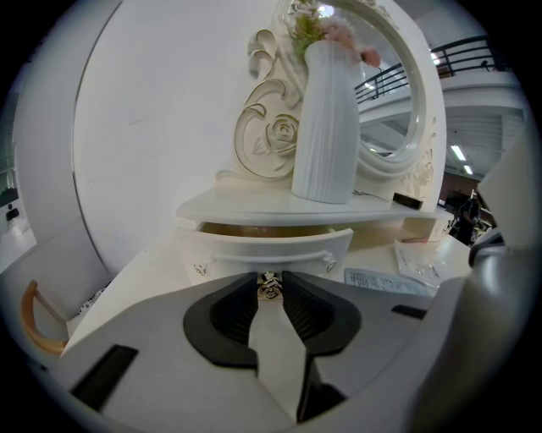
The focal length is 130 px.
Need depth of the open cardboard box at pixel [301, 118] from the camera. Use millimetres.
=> no open cardboard box in this image
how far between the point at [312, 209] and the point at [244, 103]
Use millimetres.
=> 208
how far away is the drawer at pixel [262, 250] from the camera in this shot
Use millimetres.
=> 99
